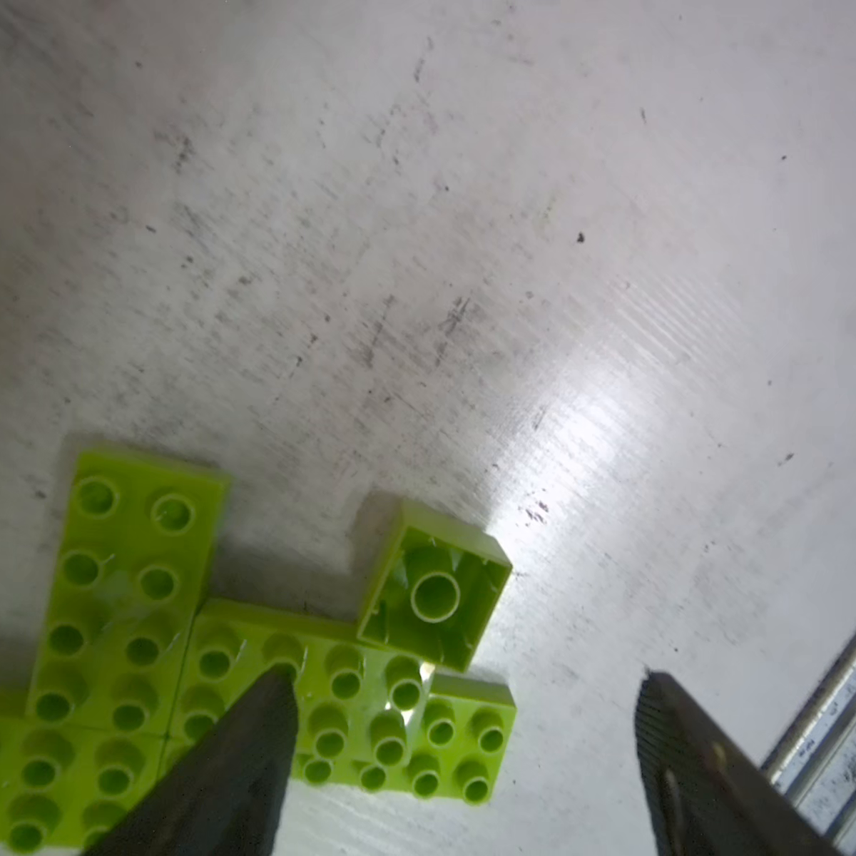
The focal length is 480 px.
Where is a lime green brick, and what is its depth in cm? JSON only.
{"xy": [143, 512], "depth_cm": 11.0}
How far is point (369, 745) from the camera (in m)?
0.131
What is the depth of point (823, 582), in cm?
17.7
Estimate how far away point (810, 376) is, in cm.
16.2
